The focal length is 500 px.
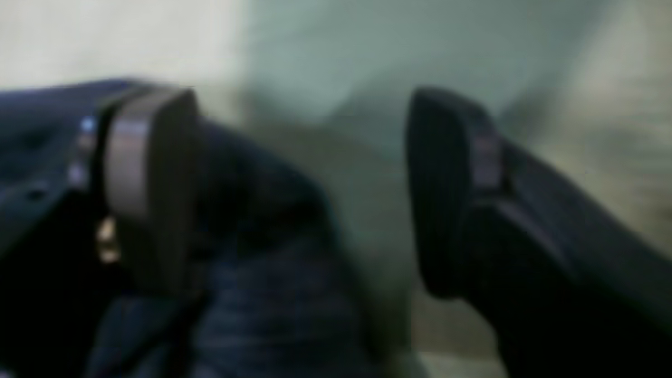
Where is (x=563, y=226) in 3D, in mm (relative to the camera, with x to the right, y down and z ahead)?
(31, 5, 71)

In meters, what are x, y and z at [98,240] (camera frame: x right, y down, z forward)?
(-0.041, 0.009, 0.084)

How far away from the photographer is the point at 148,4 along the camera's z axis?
16.9 centimetres

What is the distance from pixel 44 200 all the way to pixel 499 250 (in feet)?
0.232

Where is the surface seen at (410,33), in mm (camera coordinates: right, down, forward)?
(24, -51, 160)

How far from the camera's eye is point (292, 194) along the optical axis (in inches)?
4.82

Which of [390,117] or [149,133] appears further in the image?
[390,117]

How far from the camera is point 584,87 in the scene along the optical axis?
15.3 cm

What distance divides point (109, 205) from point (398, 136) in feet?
0.305

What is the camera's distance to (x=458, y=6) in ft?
0.527

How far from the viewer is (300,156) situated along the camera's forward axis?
15.5 cm

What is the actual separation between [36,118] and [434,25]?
0.123 m

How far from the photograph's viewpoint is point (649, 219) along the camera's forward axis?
144 mm

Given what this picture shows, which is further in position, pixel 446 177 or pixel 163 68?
pixel 163 68

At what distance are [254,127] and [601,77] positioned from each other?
0.106m

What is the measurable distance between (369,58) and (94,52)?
97 mm

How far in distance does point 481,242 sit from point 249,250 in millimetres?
58

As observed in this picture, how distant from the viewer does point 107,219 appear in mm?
85

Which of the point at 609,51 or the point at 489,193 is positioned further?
the point at 609,51

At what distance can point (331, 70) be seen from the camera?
0.159m

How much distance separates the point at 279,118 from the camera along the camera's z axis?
0.516 feet
